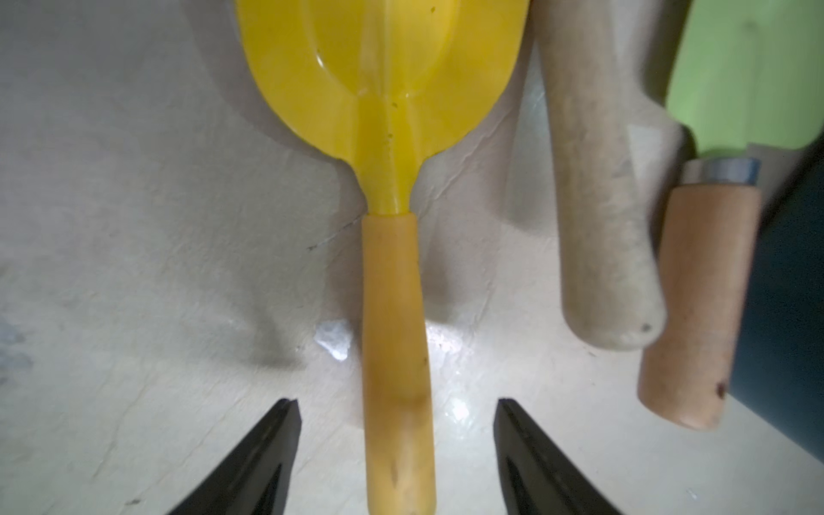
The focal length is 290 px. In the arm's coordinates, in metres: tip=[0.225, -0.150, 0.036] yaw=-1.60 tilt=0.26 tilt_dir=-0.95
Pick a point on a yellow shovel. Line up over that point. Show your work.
Yellow shovel: at (384, 66)
Going straight down, the gripper lands at: (398, 413)
Offset right in the picture ≈ -0.001 m
Offset up in the picture ≈ 0.097 m
Picture right, in the arm's axes = (cos(yaw), sin(yaw)) = (cos(-1.60), sin(-1.60)) = (-0.029, -1.000)
Picture up, in the arm's axes = (-sin(yaw), cos(yaw)) = (1.000, -0.029)
Move = offset right × picture right + offset up × picture up = -0.001 × (-0.029, -1.000) + 0.097 × (1.000, -0.029) = (0.097, -0.002) m
Target = tip + move = (0.225, -0.150) + (0.097, -0.002) = (0.322, -0.152) m
Length of the move = √(0.097² + (-0.002)²) = 0.097 m
Lined up already (within 0.02 m)? 0.097 ≥ 0.02, so no
